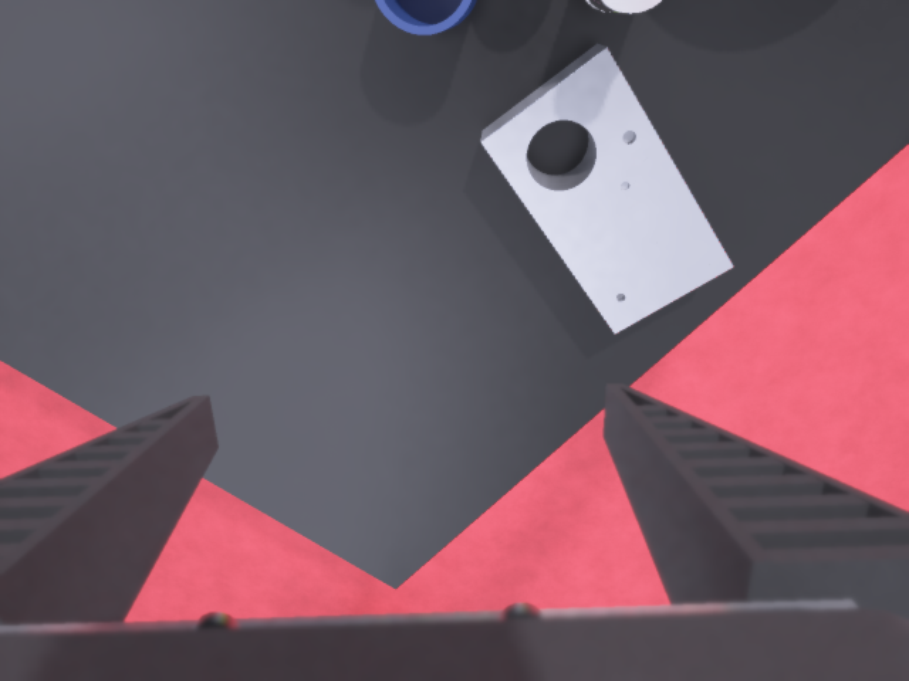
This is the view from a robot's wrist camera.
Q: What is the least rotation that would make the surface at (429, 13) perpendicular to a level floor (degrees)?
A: roughly 90 deg
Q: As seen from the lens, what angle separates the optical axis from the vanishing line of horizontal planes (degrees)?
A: roughly 61 deg
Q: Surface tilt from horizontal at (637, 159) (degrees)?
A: roughly 0 deg
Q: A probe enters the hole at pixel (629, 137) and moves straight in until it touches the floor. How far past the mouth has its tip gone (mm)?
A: roughly 7 mm
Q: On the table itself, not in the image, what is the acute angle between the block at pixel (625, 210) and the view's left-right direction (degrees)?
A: roughly 53 deg
